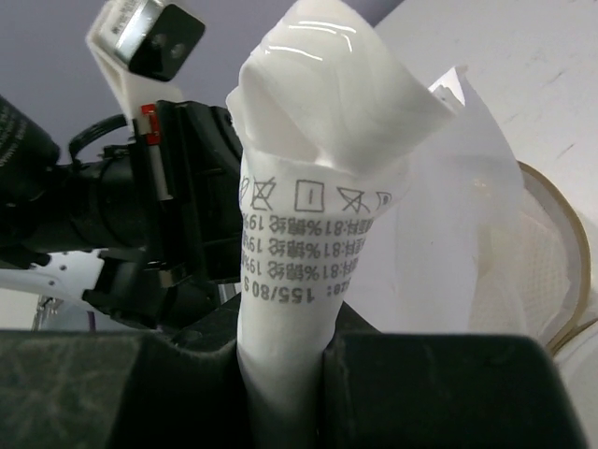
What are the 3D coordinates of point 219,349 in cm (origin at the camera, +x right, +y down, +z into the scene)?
(-1.0, 1.4, 4.0)

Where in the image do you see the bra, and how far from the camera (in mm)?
[318, 123], 65 mm

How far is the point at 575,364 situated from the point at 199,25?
12.74 inches

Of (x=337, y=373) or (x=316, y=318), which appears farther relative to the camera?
(x=316, y=318)

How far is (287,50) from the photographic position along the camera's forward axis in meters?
0.065

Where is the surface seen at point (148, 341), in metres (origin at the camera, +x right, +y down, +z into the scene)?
(-0.015, 0.011, 0.034)

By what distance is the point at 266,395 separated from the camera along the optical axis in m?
0.063

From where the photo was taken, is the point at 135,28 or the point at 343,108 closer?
the point at 343,108

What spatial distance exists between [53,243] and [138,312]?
18.8cm

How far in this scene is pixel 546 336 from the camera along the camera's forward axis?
0.888ft

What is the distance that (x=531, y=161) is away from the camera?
33.1 cm

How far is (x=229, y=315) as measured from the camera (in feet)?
0.291

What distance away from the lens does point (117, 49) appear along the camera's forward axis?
18.3 centimetres

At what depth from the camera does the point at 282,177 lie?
6.2cm

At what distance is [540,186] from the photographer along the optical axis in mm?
311

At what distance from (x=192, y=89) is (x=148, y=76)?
424mm

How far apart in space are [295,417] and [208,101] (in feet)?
2.012

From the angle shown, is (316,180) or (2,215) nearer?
(316,180)
